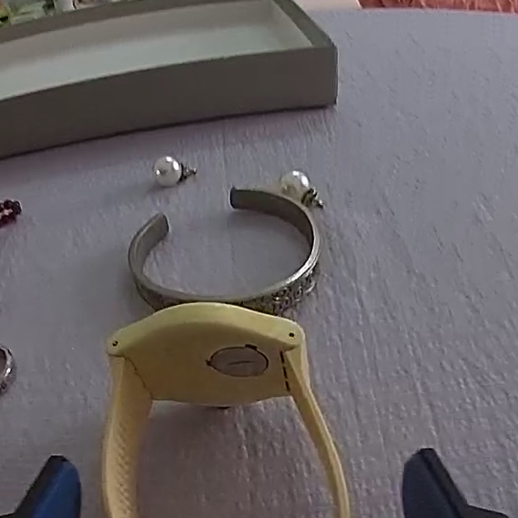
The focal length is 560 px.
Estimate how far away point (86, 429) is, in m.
0.149
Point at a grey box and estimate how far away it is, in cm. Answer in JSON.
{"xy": [261, 55], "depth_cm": 25.8}
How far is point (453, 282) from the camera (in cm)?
17.8
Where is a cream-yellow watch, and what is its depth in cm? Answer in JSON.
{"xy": [216, 355], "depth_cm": 12.7}
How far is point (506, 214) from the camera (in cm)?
20.4
